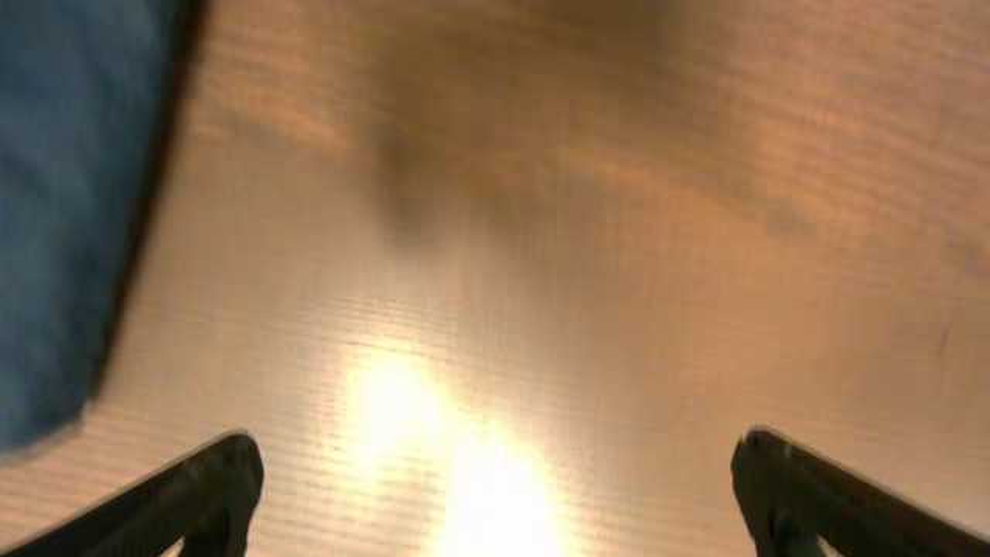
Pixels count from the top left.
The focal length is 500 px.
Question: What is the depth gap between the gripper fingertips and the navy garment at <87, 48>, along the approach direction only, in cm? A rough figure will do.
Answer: approx. 10 centimetres

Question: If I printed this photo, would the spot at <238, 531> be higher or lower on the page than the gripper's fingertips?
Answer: lower

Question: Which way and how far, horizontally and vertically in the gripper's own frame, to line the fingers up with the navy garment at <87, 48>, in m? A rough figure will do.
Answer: left by 0.13 metres, up by 0.07 metres

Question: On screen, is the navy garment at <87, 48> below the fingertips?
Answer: no

